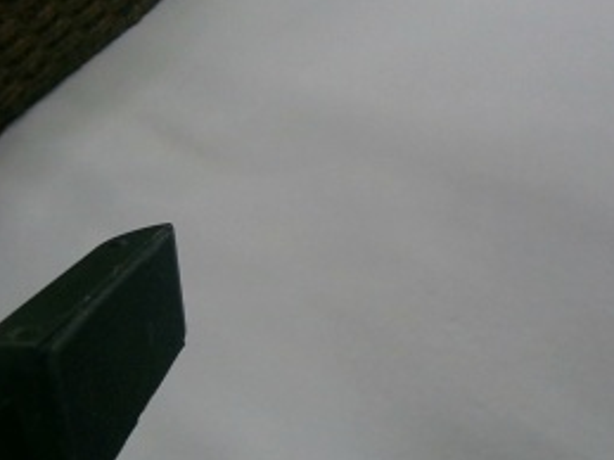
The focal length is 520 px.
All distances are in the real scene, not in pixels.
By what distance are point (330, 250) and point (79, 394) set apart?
16.2cm

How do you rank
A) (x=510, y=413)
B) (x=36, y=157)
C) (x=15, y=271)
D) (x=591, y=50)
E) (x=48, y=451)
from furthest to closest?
(x=36, y=157)
(x=15, y=271)
(x=591, y=50)
(x=510, y=413)
(x=48, y=451)

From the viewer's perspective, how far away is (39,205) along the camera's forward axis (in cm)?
30.3

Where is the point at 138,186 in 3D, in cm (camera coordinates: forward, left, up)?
(28.6, 8.9, 2.4)

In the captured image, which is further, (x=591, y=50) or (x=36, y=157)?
(x=36, y=157)

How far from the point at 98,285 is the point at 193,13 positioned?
0.333 metres

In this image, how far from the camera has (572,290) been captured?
179 mm

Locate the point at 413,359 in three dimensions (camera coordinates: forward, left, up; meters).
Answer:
(0.187, -0.039, -0.047)

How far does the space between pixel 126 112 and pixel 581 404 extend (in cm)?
28.7

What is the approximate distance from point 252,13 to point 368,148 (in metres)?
0.153

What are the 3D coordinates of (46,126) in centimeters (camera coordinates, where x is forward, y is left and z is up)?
(34.2, 16.3, 6.5)

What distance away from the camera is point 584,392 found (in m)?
0.161

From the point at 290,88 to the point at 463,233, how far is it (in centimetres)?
13.5

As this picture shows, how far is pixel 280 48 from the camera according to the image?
12.17 inches

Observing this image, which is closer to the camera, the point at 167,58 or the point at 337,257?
the point at 337,257

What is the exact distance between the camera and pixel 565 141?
211mm

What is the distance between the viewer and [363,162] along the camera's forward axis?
24.3 centimetres

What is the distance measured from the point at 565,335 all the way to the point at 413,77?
150mm

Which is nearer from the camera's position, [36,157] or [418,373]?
[418,373]

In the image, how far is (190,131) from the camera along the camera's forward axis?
0.295m

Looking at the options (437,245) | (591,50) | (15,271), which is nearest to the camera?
(437,245)

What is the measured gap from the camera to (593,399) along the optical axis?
0.521 ft

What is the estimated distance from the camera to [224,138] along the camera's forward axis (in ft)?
0.929
